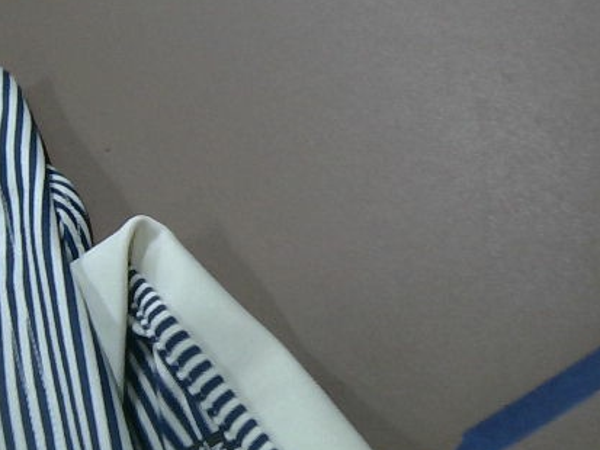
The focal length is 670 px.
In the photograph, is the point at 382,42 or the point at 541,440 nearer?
the point at 541,440

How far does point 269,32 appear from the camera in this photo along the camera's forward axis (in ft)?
0.96

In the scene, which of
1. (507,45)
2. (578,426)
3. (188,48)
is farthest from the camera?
(188,48)

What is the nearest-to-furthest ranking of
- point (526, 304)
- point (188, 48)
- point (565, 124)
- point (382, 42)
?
point (526, 304) < point (565, 124) < point (382, 42) < point (188, 48)

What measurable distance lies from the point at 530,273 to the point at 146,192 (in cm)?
15.7

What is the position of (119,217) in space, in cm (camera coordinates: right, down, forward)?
(-7.3, -0.3, 27.8)

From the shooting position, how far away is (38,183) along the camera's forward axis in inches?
10.67

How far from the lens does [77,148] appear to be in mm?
307

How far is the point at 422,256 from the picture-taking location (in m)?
0.22

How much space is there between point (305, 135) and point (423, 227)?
0.212 feet

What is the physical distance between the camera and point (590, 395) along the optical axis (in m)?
0.18

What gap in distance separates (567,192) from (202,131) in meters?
0.15

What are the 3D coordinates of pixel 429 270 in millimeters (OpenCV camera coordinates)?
(41, 15, 213)

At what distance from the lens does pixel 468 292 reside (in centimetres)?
20.4

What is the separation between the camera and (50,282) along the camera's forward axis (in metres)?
0.24

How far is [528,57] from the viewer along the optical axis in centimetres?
23.5

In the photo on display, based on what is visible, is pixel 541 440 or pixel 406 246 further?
pixel 406 246

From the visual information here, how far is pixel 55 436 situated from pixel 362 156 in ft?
0.45

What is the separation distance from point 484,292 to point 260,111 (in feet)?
0.40

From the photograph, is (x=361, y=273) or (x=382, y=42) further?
(x=382, y=42)

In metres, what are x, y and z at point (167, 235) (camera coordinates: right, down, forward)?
(-0.044, 0.004, 0.231)

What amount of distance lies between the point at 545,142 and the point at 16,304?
18.5 cm

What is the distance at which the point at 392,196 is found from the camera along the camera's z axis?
0.23 metres
